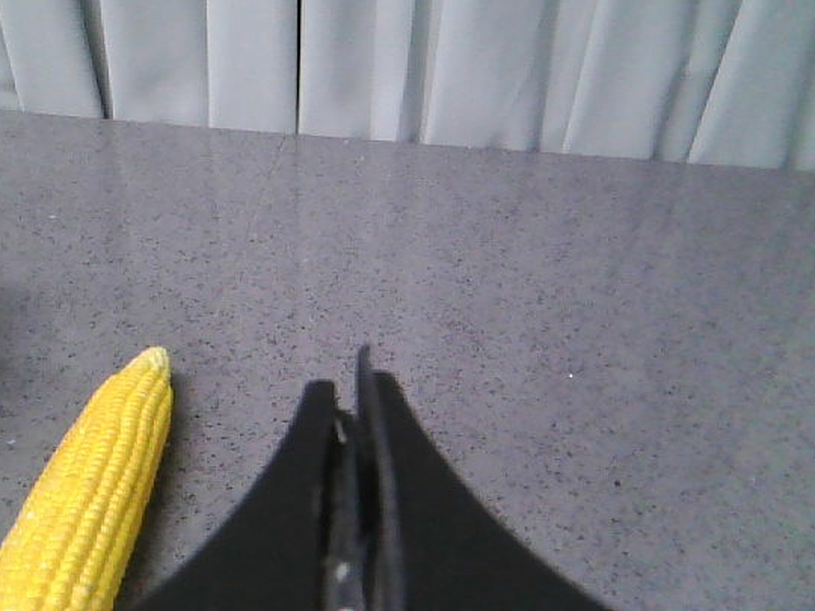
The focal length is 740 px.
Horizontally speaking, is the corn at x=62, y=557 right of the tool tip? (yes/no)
no
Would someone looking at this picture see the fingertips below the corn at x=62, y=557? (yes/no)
no
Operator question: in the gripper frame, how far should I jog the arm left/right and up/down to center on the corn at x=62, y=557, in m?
left 0.111, down 0.149
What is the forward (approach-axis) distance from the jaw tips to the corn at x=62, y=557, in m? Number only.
0.129
